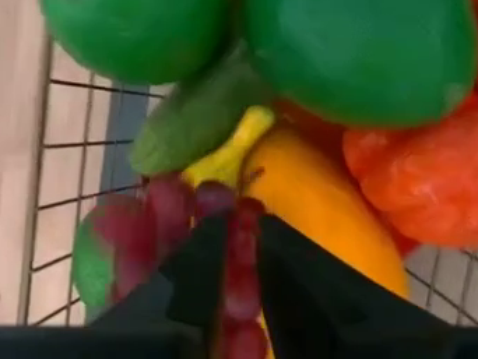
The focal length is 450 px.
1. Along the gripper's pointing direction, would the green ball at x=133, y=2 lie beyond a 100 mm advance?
no
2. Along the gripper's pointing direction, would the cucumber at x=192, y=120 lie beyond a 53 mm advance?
yes
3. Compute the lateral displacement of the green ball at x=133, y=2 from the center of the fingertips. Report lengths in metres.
left: 0.032 m
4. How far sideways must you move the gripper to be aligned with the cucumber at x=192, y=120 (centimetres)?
left: 1.3 cm
